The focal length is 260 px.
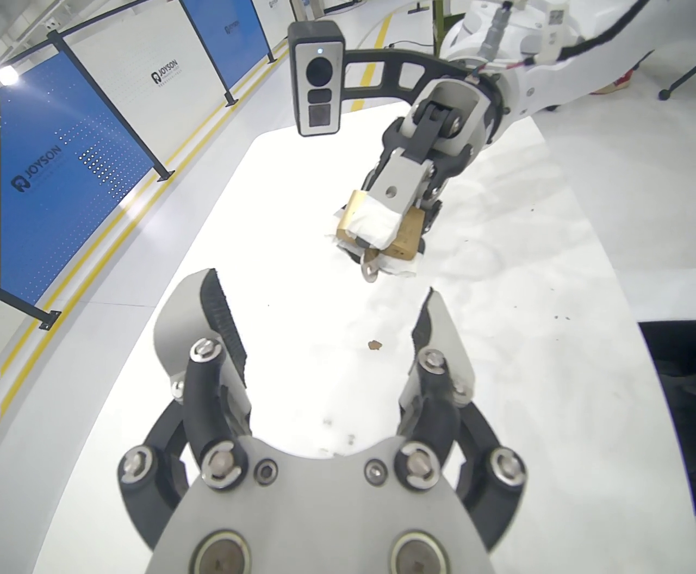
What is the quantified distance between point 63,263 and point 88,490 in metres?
2.069

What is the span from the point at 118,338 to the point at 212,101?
2.652 meters

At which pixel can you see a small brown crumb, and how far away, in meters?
(375, 343), 0.278 meters

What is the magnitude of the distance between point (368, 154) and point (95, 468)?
2.024 feet

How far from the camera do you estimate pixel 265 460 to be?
6.0 centimetres

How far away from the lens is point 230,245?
1.449ft

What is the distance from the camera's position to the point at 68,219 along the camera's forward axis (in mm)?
1634

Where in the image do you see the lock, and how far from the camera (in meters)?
(411, 232), 0.140 meters

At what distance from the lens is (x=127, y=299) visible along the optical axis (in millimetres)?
1492

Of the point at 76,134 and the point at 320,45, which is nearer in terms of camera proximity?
the point at 320,45

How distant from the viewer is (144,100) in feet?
6.602

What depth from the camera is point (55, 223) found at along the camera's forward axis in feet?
5.116

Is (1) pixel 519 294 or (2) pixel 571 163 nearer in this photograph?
(1) pixel 519 294

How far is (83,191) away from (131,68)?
3.534 feet

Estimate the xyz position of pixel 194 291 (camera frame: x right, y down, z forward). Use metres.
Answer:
(-0.053, 0.001, 0.101)

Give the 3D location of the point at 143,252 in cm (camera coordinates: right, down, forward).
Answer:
(-124.9, -25.2, 171.3)

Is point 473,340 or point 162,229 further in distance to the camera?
point 162,229

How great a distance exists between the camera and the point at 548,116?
142.5 centimetres

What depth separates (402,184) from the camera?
127 mm
